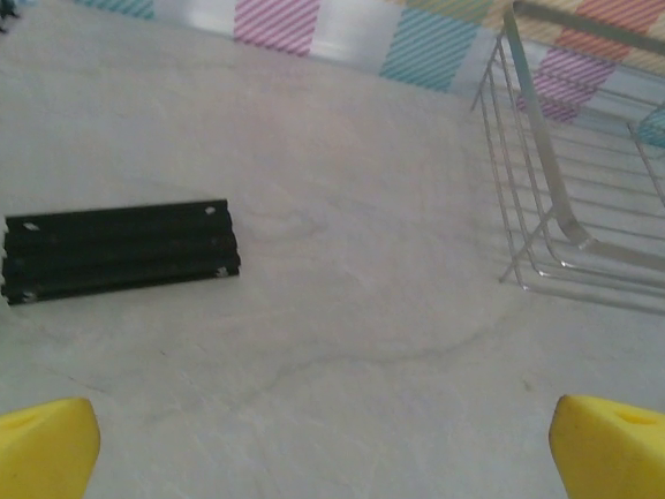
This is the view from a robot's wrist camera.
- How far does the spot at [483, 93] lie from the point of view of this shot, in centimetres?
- 55.7 centimetres
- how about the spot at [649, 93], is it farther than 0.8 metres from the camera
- no
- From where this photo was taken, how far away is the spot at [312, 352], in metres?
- 0.319 metres
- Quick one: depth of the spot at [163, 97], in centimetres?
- 42.4 centimetres
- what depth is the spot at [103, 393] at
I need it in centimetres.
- 26.9 centimetres
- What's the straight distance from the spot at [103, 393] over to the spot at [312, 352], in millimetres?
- 136 millimetres
